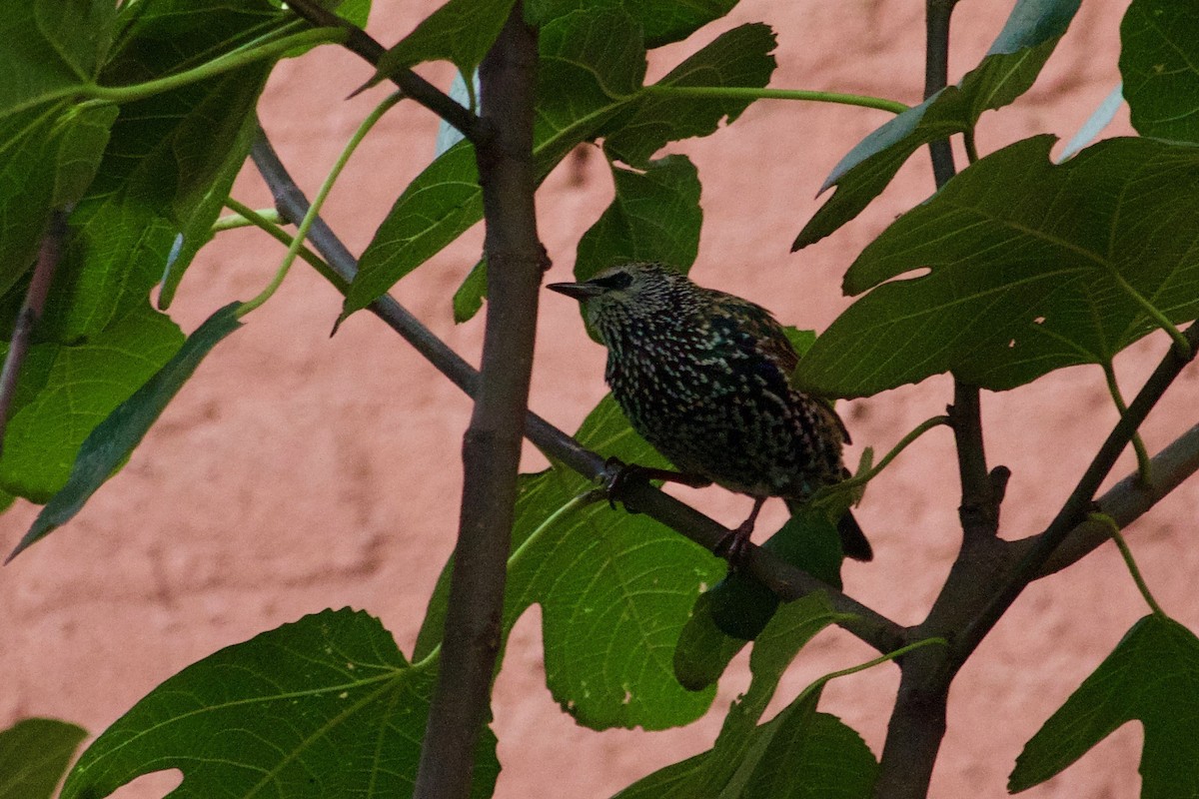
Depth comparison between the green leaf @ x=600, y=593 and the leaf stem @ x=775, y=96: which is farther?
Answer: the green leaf
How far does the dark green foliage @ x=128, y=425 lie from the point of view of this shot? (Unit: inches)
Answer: 33.7 in
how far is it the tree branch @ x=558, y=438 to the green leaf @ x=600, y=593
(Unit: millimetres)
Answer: 164 mm
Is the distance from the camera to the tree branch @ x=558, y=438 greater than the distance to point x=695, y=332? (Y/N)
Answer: N
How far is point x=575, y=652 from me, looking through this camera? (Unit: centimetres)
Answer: 121.0 cm
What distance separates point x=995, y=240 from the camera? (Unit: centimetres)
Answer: 86.4 cm
